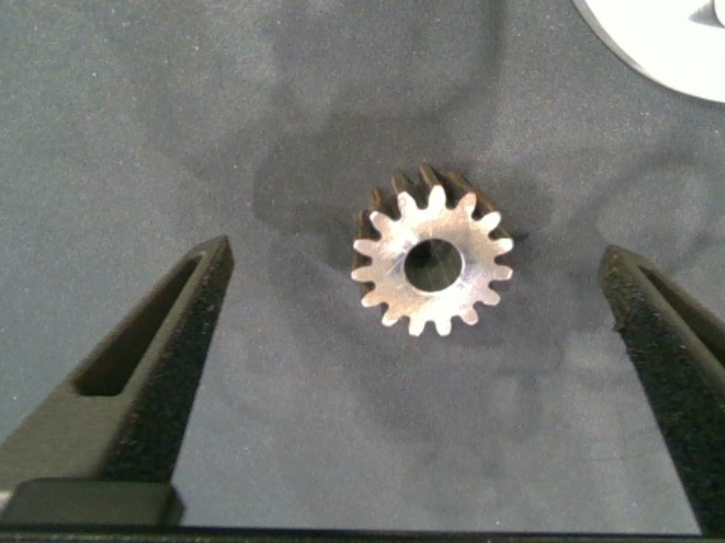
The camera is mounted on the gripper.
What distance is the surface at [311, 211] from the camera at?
0.147 m
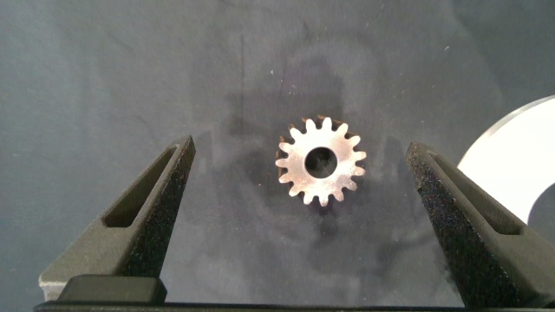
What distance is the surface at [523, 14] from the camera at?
0.143 m
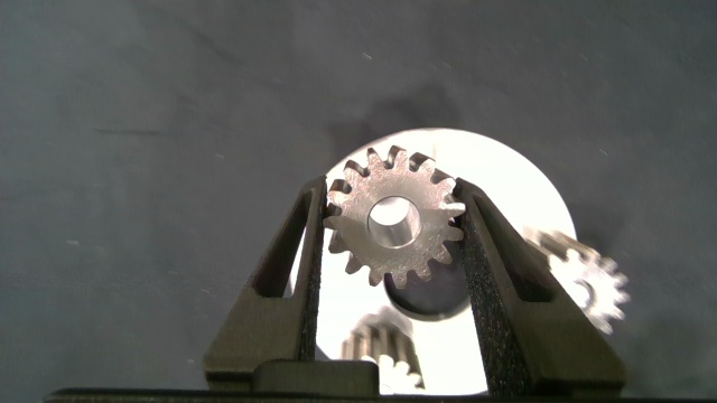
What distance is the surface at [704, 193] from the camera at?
0.177 m
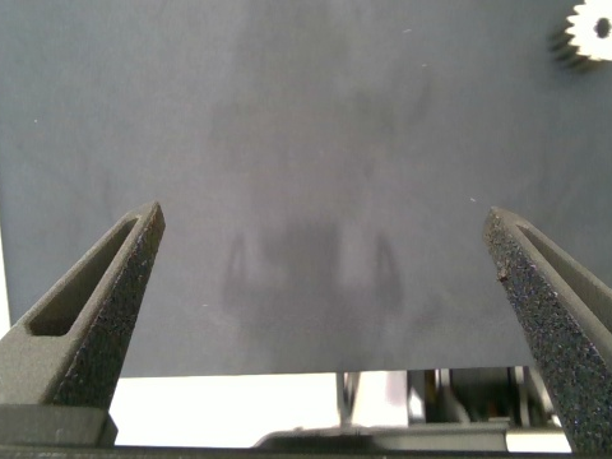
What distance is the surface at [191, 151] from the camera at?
0.309 m
